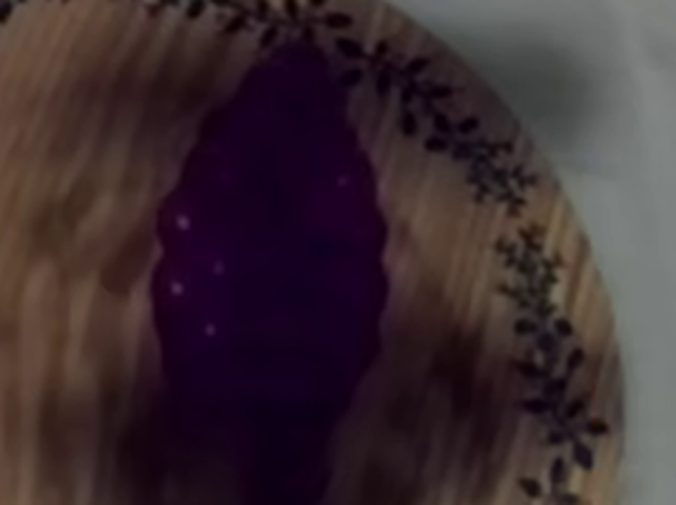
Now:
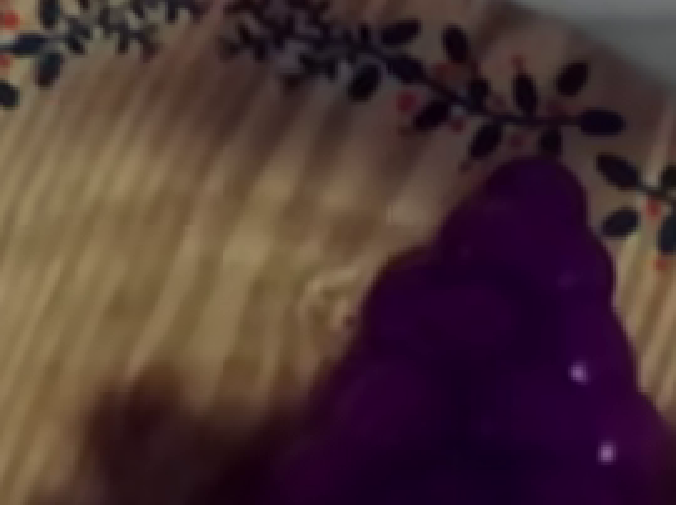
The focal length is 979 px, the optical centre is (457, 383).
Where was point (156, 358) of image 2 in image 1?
[78, 181]
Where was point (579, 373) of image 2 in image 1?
[325, 151]
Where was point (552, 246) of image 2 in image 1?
[305, 79]
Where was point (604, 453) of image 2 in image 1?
[339, 182]
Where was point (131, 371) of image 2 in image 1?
[62, 190]
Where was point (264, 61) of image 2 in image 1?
out of view
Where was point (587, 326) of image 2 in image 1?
[329, 125]
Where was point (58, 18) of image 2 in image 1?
out of view
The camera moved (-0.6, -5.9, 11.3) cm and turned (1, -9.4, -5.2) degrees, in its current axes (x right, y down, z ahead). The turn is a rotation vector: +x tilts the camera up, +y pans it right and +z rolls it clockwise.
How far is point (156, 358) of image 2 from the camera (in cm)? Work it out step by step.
Same point in image 1: (78, 181)
Lens distortion: too large to triangulate
Depth by eye ≈ 17.3 cm
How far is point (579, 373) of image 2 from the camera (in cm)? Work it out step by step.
Same point in image 1: (325, 151)
Lens distortion: too large to triangulate
Depth by eye ≈ 14.2 cm
